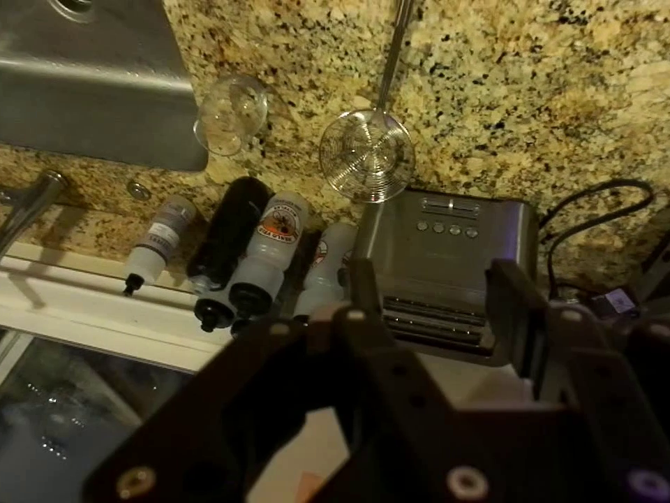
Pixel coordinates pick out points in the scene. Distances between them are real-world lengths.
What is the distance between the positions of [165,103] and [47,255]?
0.393 m

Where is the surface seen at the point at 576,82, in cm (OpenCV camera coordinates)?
(28.9, -20.2, 60.9)

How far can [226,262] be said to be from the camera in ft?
2.605

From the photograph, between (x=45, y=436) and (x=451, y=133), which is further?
(x=45, y=436)

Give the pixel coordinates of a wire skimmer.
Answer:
(368, 155)

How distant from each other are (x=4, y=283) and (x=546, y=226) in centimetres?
101.4

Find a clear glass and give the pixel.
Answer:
[233,115]

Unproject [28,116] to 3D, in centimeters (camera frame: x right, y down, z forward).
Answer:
(-63.6, -28.1, 107.4)

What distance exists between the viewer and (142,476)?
78 millimetres

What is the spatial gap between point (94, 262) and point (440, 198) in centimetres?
69.6

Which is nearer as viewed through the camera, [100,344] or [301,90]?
[301,90]

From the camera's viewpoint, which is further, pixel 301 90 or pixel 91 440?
pixel 91 440

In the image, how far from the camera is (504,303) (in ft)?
0.501

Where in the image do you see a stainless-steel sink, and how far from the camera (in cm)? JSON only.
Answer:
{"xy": [81, 105], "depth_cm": 108.5}

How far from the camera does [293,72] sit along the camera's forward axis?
703 mm

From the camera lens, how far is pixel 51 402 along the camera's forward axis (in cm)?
110.7

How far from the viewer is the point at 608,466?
0.071 meters

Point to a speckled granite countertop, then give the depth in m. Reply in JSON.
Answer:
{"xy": [590, 91], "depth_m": 0.614}

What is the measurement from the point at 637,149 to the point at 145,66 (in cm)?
92.7

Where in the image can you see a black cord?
(618, 184)

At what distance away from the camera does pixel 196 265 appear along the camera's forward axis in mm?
780

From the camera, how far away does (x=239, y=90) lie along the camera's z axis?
743 mm

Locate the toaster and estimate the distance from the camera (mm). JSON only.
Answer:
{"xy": [443, 254], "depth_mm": 710}
